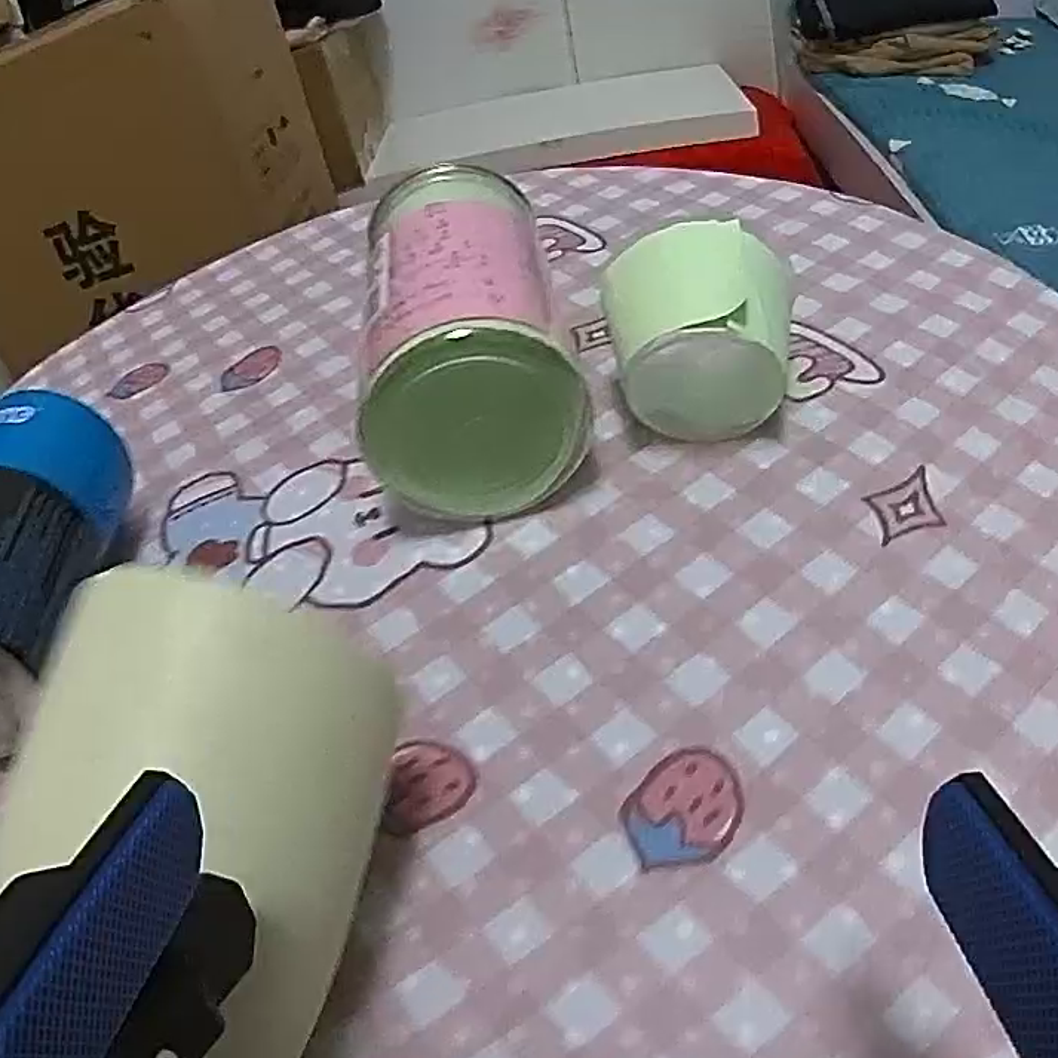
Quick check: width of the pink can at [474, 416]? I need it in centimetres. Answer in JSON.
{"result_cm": 5.8}
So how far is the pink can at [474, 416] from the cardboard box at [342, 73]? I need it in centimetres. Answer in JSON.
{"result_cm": 131.5}
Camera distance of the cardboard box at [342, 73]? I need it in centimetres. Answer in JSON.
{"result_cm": 131.9}
